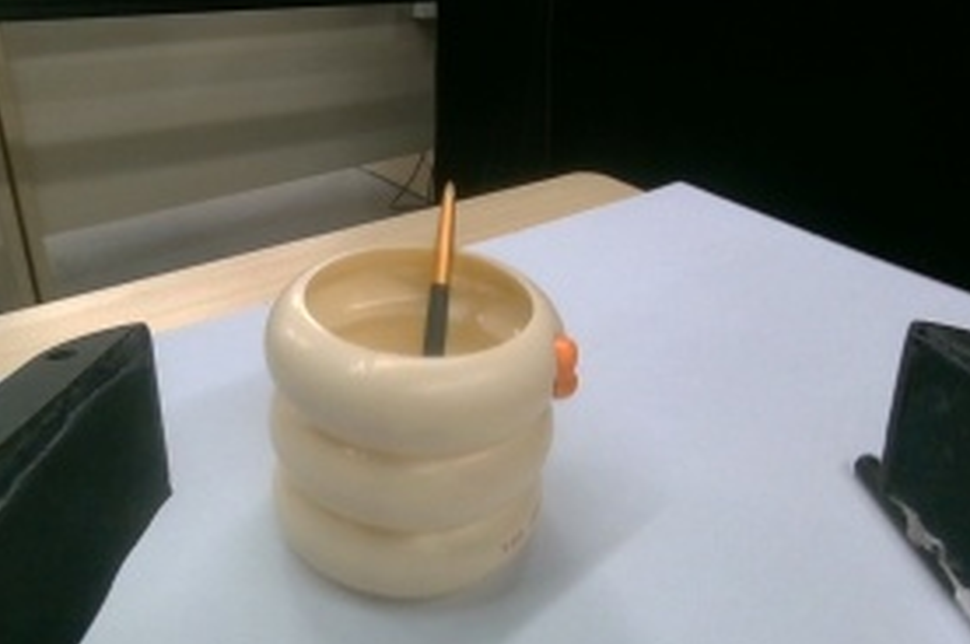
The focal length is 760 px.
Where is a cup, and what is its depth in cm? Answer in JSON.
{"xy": [411, 425], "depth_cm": 22.5}
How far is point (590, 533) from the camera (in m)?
0.301
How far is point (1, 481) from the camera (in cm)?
6.0
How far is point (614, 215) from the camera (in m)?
0.595
